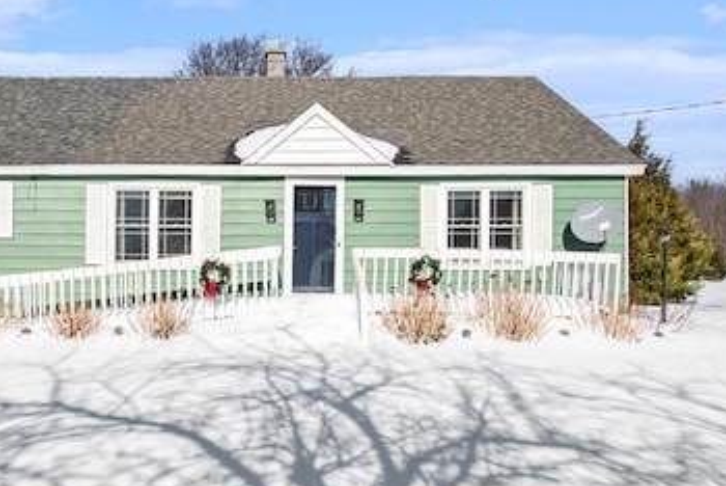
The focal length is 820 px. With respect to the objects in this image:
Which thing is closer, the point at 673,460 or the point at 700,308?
the point at 673,460

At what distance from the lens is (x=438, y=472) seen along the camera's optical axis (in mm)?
5307

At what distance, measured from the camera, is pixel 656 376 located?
29.8 feet

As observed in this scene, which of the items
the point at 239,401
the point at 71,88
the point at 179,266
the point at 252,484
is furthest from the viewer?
the point at 71,88

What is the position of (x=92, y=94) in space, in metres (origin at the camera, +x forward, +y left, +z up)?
(18.49, 6.31, 3.47)

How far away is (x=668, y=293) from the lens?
1921cm

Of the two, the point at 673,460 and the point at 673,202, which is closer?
the point at 673,460

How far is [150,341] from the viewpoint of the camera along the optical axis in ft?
36.3

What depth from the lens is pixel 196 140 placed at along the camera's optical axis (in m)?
16.4

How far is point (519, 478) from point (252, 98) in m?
14.8

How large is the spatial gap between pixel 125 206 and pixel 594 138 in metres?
9.29

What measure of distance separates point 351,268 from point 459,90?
592cm

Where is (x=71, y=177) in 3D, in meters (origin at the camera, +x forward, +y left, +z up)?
(15.41, 5.69, 1.28)

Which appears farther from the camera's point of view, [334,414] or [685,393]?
[685,393]

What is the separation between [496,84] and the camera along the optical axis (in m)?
19.7

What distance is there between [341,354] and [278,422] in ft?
12.0

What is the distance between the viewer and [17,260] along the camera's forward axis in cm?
1529

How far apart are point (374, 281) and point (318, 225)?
211 cm

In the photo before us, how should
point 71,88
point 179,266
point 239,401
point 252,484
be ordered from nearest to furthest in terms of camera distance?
point 252,484, point 239,401, point 179,266, point 71,88

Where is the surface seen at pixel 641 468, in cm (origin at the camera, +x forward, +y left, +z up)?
(560, -180, -148)

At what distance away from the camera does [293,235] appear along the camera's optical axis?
15729 millimetres

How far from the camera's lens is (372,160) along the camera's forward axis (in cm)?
1543

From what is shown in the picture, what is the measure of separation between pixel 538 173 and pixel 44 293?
956cm
